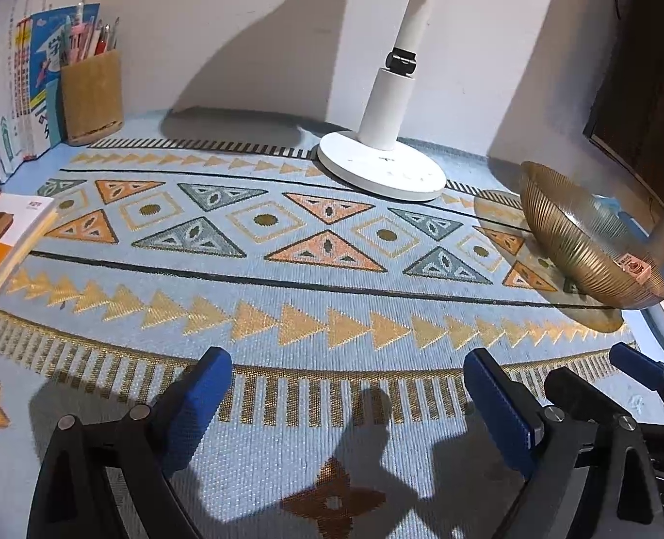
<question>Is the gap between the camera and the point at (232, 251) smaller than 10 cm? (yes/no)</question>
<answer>No</answer>
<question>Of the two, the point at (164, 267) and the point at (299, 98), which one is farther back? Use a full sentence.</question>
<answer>Of the point at (164, 267) and the point at (299, 98), the one with the larger depth is the point at (299, 98).</answer>
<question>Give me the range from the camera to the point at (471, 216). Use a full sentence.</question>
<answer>The z-distance from the camera to the point at (471, 216) is 31.1 cm.</answer>
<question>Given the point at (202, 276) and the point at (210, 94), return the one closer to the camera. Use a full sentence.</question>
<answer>Between the point at (202, 276) and the point at (210, 94), the one closer to the camera is the point at (202, 276).</answer>
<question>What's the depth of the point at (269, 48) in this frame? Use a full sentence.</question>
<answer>In camera coordinates, the point at (269, 48) has a depth of 31.2 cm.</answer>
